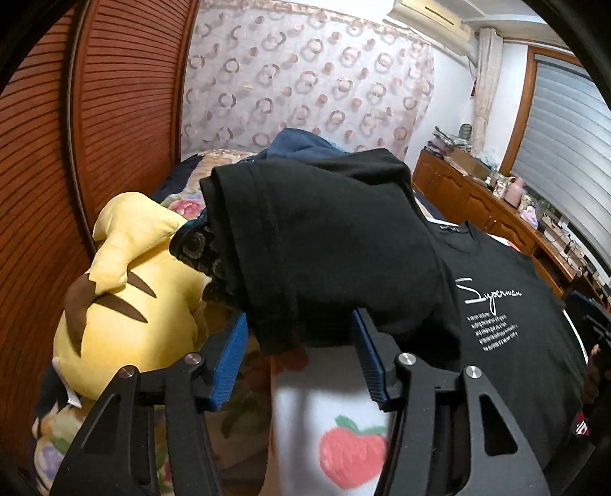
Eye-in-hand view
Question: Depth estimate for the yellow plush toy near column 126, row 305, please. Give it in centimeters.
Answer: 24.5 centimeters

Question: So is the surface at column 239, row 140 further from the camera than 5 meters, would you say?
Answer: no

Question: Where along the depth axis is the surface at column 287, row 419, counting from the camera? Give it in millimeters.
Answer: 120 millimeters

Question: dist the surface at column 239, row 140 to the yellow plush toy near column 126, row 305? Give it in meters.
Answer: 2.020 meters

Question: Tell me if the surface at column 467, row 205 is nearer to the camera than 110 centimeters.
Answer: no

